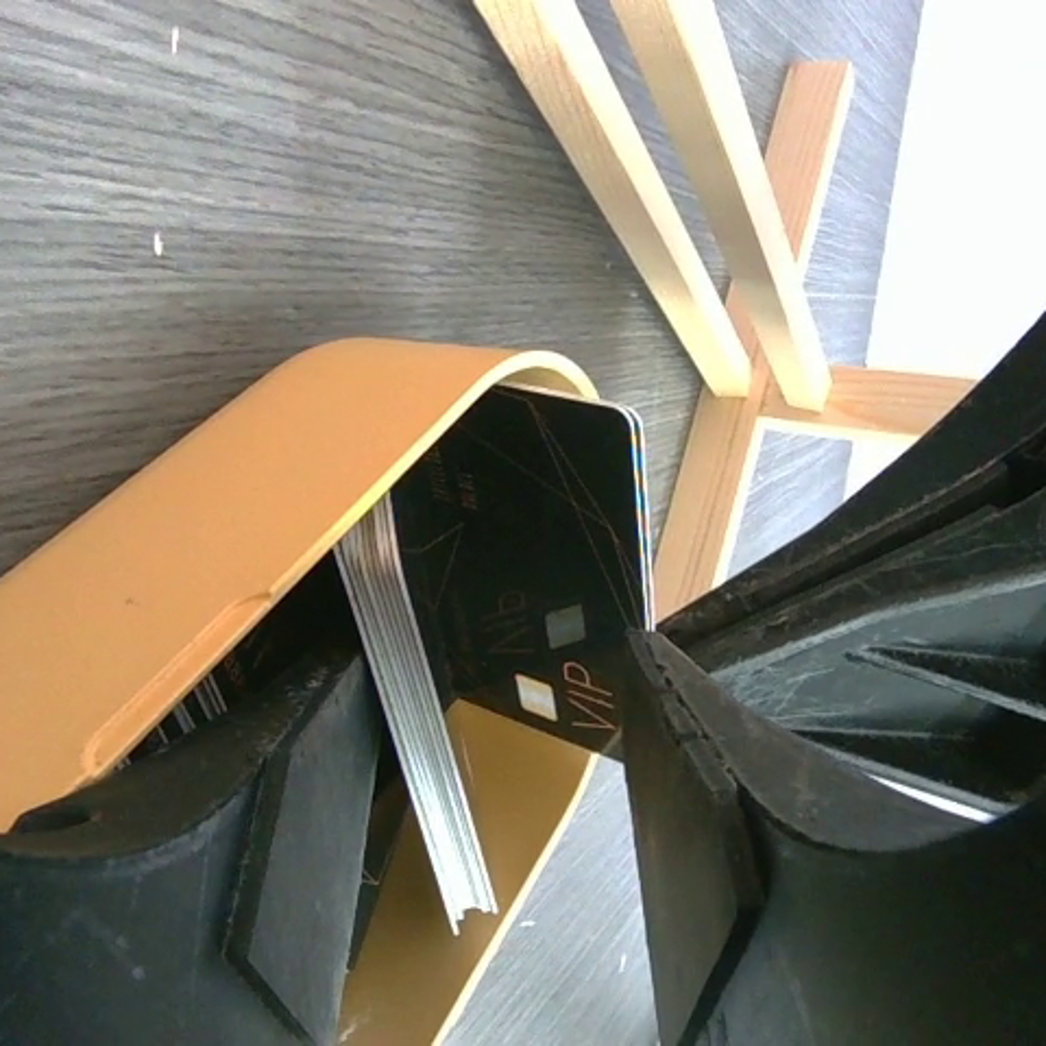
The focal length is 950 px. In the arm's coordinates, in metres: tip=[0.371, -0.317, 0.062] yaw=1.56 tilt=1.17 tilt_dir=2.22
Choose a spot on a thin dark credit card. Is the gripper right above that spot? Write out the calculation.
Thin dark credit card: at (521, 500)
Where the gripper would land: (287, 597)
Offset right in the image ≈ 0.020 m
Offset up in the image ≈ 0.018 m
Image right, in the arm's axes = (cos(yaw), sin(yaw)) = (cos(1.56), sin(1.56)) = (0.011, 1.000)
Image up, in the arm's axes = (-sin(yaw), cos(yaw)) = (-1.000, 0.011)
Move = offset right * image right + offset up * image up = 0.020 * (0.011, 1.000) + 0.018 * (-1.000, 0.011) = (-0.018, 0.020) m
Goal = tip + move = (0.371, -0.317) + (-0.018, 0.020) = (0.353, -0.297) m
Length of the move = sqrt((-0.018)^2 + 0.020^2) = 0.027 m
Lined up (within 0.02 m)? 0.027 >= 0.02, so no
